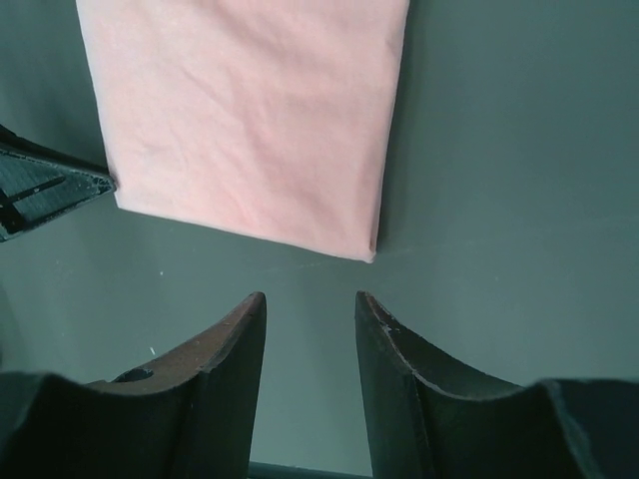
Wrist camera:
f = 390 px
Q1. Tell me the distance from the viewpoint to pixel (403, 463). Answer in cm.
A1. 7.0 centimeters

Q2. If I'm looking through this camera, how far away is pixel (389, 106) in cm?
A2. 21.8 centimeters

Q3. i need the depth for pixel (348, 277)
Answer in cm.
A3. 26.9 centimeters

Q4. How much distance separates the camera from pixel (594, 371) in cm?
A4. 22.2 centimeters

Q5. When you look at this photo, can you tell me which of the two, pixel (176, 353) or pixel (305, 72), is positioned farther away from the camera that took it?
A5. pixel (305, 72)

